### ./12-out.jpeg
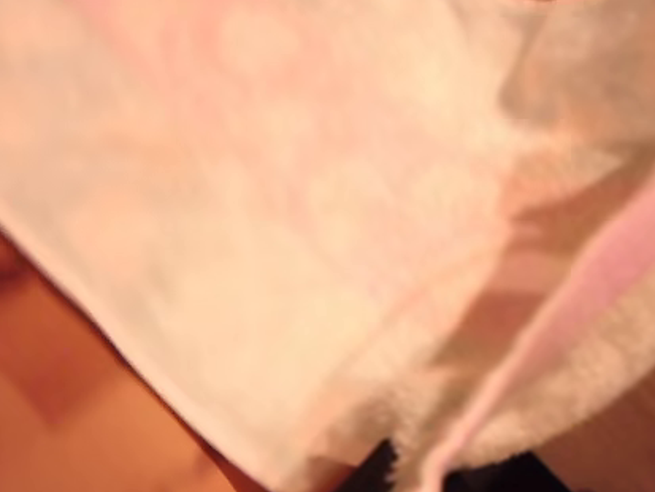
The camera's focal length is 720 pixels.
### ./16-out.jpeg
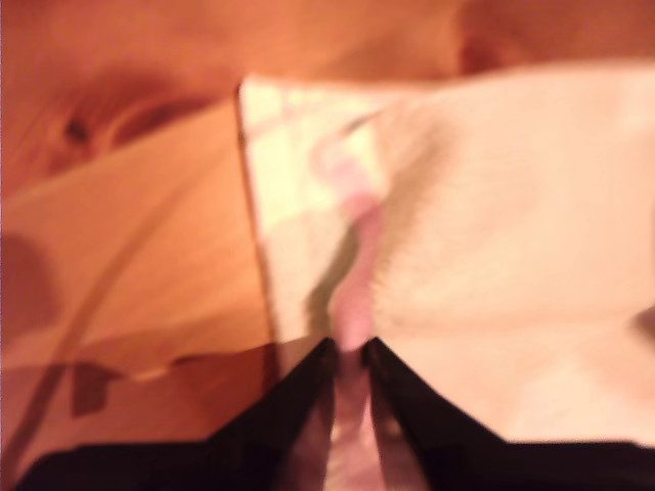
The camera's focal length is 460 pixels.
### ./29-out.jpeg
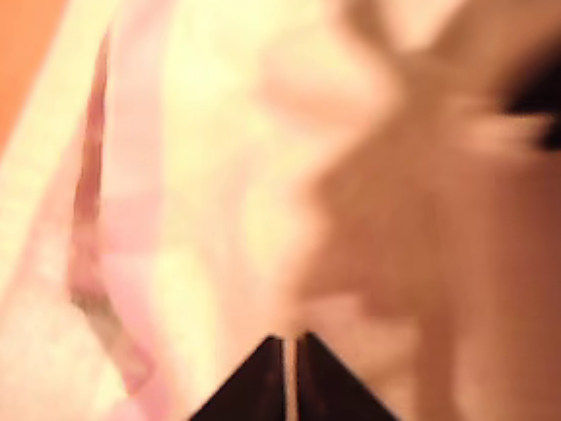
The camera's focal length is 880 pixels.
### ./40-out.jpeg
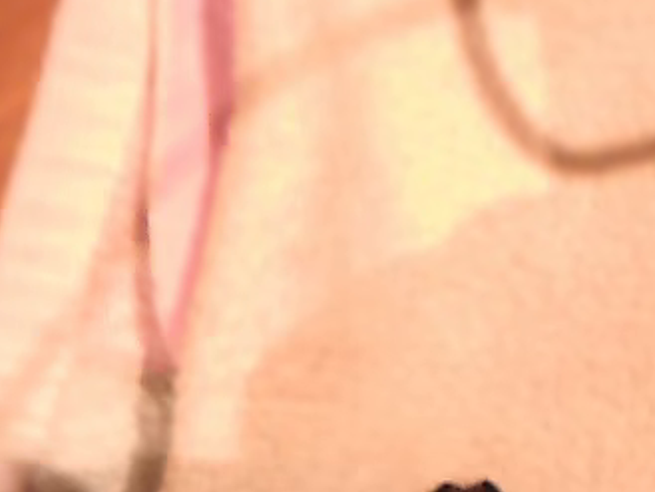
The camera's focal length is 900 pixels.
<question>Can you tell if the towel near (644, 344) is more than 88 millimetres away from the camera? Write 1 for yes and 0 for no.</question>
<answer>1</answer>
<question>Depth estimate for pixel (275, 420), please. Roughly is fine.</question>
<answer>About 125 millimetres</answer>
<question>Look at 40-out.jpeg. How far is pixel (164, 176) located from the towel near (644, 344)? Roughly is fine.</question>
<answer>About 76 millimetres</answer>
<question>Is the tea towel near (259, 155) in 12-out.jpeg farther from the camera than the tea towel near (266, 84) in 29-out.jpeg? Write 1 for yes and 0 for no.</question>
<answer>1</answer>
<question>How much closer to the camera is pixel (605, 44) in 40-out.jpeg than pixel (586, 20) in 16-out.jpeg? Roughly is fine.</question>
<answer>37 millimetres</answer>
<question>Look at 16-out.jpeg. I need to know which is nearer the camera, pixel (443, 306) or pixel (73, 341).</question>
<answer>Pixel (73, 341)</answer>
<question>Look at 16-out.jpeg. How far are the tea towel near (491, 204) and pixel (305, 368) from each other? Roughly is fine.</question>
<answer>About 90 millimetres</answer>
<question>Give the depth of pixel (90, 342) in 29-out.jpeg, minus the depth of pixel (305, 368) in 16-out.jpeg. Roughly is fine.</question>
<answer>102 millimetres</answer>
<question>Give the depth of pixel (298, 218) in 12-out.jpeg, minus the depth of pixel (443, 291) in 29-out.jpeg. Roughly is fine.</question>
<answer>52 millimetres</answer>
